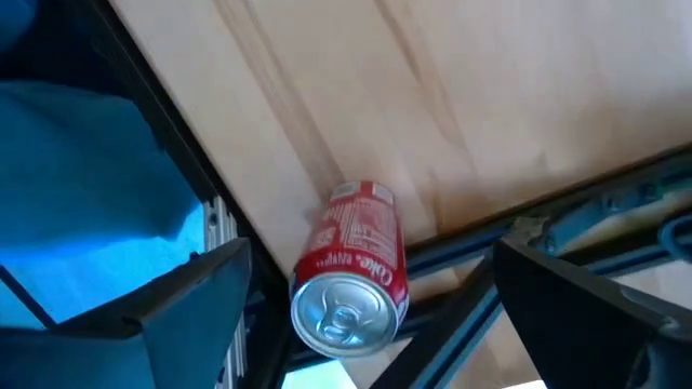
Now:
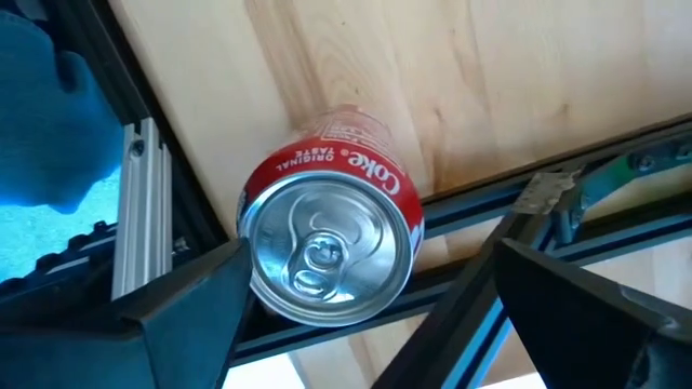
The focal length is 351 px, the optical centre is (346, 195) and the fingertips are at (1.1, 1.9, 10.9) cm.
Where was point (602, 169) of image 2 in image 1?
[574, 212]
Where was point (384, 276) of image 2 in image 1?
[382, 330]
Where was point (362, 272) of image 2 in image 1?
[368, 328]
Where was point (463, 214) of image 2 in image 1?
[460, 251]
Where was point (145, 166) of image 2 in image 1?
[219, 231]
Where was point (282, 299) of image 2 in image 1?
[318, 342]
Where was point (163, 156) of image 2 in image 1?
[230, 221]
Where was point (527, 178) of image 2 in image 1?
[510, 222]
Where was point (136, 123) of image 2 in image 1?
[210, 201]
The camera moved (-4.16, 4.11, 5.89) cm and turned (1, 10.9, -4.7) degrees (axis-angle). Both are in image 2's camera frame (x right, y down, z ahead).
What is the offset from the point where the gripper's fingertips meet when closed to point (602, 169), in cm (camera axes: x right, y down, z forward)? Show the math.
Same point in image 1: (574, 212)
Lens distortion: small
Without the rotation = (574, 212) rotated by (-1, -10.9, 4.7) degrees = (487, 231)
Shift in x = 487 - 602 = -115 px
Pixels from centre = 487 - 346 = 141 px
Depth = (focal length * move right - pixels from centre * move ahead) / shift = (351 * (-4.16) - 141 * 5.89) / (-115) = (-1460.16 - 830.49) / (-115) = -2290.65 / (-115) = 19.9 cm
Right of the camera ≈ 14.7 cm
Down from the camera ≈ -1.5 cm
From the fingertips = (right, down, depth) - fingertips = (14.7, -1.5, 19.9) - (1.1, 1.9, 10.9) = (13.6, -3.4, 9.0) cm
Would the fingertips close on that exact spot? no
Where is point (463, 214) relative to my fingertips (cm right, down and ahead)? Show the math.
Same point in image 1: (460, 251)
Lens distortion: small
Without the rotation = (460, 251) rotated by (-1, -10.9, 4.7) degrees = (385, 261)
Shift in x = 385 - 463 = -78 px
Pixels from centre = 385 - 346 = 39 px
Depth = (focal length * move right - pixels from centre * move ahead) / shift = (351 * (-4.16) - 39 * 5.89) / (-78) = (-1460.16 - 229.71) / (-78) = -1689.87 / (-78) = 21.7 cm
Right of the camera = (x - centre x) * depth / focal length = (463 - 346) * 21.7 / 351 = 7.2 cm
Down from the camera = (y - centre y) * depth / focal length = (214 - 195) * 21.7 / 351 = 1.2 cm
From the fingertips = (right, down, depth) - fingertips = (7.2, 1.2, 21.7) - (1.1, 1.9, 10.9) = (6.1, -0.7, 10.8) cm
Would the fingertips close on that exact spot? no
